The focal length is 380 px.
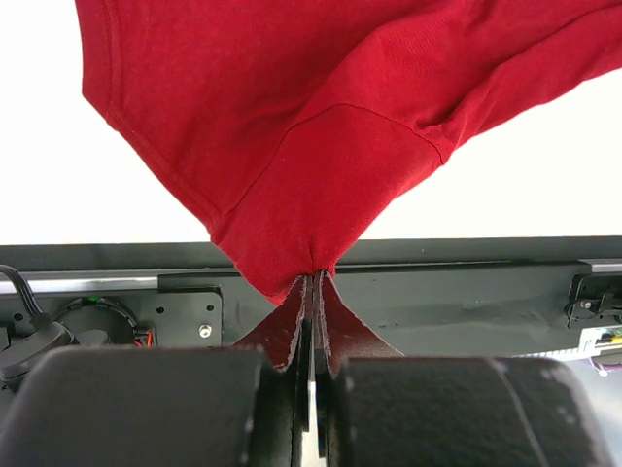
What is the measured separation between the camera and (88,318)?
27.6 cm

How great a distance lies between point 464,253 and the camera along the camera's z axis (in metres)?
0.401

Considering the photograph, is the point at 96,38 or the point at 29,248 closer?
the point at 96,38

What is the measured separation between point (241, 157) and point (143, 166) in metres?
0.079

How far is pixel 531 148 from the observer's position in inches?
15.36

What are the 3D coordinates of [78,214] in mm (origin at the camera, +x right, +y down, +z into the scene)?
(-183, -16, 290)

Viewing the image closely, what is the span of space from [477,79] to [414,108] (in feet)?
0.242

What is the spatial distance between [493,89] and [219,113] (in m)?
0.228

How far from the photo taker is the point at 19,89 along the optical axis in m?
0.260

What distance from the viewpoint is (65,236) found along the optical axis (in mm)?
292

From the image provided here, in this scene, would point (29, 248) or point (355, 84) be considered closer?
point (355, 84)

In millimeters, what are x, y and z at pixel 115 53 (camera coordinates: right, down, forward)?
(-135, -123, 254)

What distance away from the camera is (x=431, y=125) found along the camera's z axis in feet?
0.977

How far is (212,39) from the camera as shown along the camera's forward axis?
0.269 meters

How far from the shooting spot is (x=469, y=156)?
37.2cm

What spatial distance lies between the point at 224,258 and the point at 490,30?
0.981 ft
